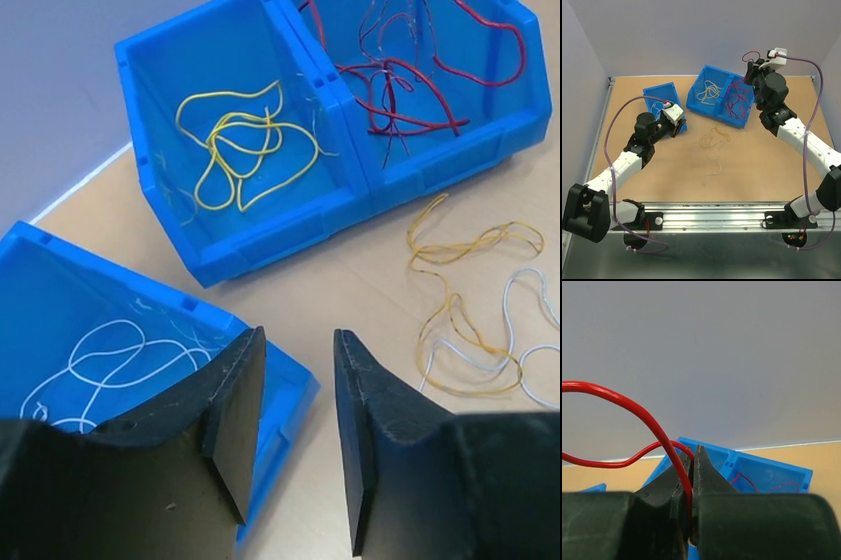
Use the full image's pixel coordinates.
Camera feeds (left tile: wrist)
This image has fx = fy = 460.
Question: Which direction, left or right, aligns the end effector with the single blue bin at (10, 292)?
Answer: left

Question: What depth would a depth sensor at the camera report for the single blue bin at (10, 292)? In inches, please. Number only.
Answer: 12.9

